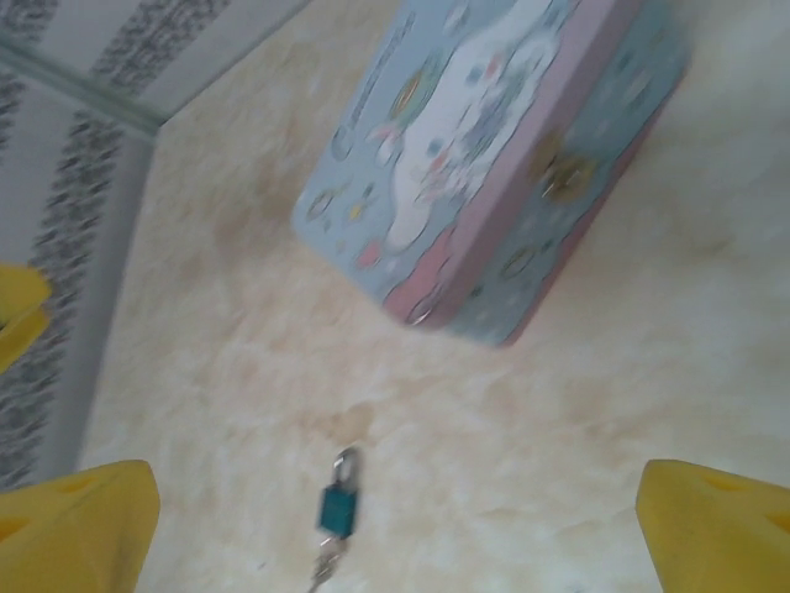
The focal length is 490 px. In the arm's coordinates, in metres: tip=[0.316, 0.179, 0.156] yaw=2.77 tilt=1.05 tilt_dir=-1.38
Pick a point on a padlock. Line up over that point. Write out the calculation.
Padlock: pixel (338, 503)
Where the gripper would land: (644, 486)
Error right in the picture ~ -0.174 m
Error up in the picture ~ -0.007 m
Picture right, in the arm's axes = (cos(yaw), sin(yaw)) = (cos(2.77), sin(2.77)) = (-0.932, 0.363)
Picture up, in the arm's axes = (-sin(yaw), cos(yaw)) = (-0.363, -0.932)
Move = error right * picture right + error up * picture up = -0.174 * (-0.932, 0.363) + (-0.007) * (-0.363, -0.932) = (0.165, -0.057) m
Target = tip + move = (0.316, 0.179) + (0.165, -0.057) = (0.481, 0.122) m
Length of the move = sqrt(0.165**2 + (-0.057)**2) = 0.175 m
Lined up already (within 0.02 m)? 0.175 >= 0.02, so no
